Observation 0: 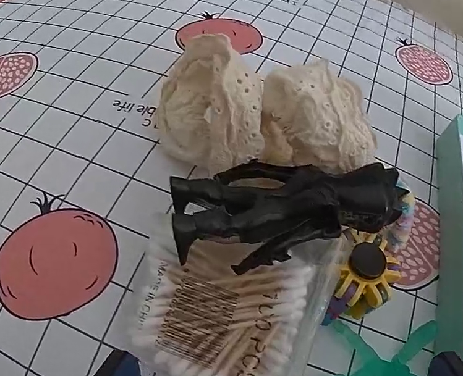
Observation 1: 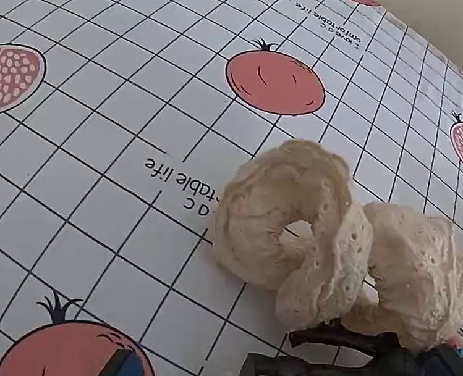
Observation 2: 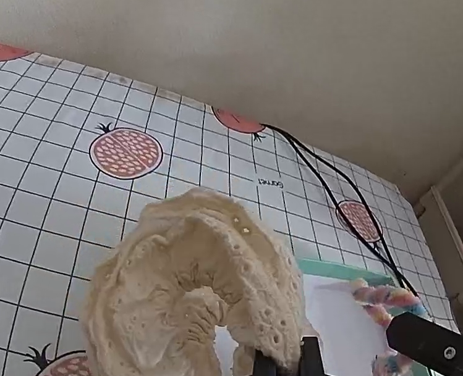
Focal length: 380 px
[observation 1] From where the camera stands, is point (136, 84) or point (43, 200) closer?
Point (43, 200)

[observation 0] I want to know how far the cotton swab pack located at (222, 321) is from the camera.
Approximately 14 centimetres

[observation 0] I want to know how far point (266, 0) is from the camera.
Approximately 35 centimetres

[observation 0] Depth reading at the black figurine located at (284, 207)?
Approximately 15 centimetres

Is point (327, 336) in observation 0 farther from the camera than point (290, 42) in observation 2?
No

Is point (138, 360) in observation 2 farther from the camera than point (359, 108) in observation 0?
No

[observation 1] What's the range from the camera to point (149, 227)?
Approximately 18 centimetres

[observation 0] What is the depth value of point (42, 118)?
Approximately 23 centimetres

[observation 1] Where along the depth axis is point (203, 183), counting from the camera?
Approximately 20 centimetres

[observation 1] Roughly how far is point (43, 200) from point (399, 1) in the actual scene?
Approximately 47 centimetres

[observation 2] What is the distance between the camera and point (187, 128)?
Approximately 38 centimetres

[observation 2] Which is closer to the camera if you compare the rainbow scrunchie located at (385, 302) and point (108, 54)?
The rainbow scrunchie located at (385, 302)

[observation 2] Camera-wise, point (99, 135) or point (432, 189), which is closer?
Point (99, 135)

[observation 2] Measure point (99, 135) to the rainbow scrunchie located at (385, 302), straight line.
Approximately 27 centimetres

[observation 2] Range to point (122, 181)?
Approximately 29 centimetres

